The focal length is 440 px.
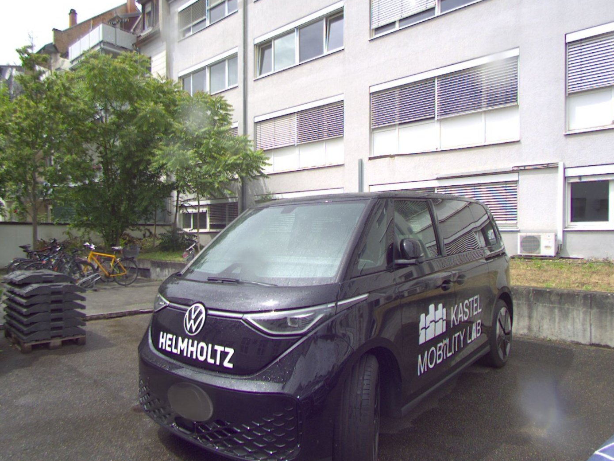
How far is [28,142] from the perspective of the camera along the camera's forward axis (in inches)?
484

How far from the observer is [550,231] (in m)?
11.2

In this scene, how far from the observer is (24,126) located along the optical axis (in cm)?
1129

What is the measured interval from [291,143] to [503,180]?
7439 mm

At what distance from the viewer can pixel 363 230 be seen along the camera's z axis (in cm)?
341

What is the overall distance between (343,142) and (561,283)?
9387mm

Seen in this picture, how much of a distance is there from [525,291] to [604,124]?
6.46 meters

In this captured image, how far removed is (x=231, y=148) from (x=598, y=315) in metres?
10.7

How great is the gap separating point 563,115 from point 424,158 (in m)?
3.42

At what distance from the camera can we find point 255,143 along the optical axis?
698 inches

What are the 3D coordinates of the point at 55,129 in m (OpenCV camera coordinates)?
(-8.67, -3.35, 14.27)

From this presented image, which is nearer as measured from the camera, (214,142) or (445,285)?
(445,285)

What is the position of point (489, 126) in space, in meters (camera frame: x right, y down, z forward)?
(4.81, -2.67, 12.45)

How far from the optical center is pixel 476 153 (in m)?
12.5

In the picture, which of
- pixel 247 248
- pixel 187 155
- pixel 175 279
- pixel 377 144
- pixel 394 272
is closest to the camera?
pixel 394 272

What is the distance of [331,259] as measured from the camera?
480 cm

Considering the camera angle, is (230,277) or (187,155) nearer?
(230,277)

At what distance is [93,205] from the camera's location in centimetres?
1407

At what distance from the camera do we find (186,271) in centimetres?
374

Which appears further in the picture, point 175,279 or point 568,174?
point 568,174

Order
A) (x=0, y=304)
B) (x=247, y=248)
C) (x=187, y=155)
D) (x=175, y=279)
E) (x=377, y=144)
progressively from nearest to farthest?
(x=175, y=279)
(x=247, y=248)
(x=0, y=304)
(x=187, y=155)
(x=377, y=144)

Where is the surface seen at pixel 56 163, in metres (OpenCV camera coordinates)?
(-7.23, -1.88, 11.99)

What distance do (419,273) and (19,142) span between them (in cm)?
1227
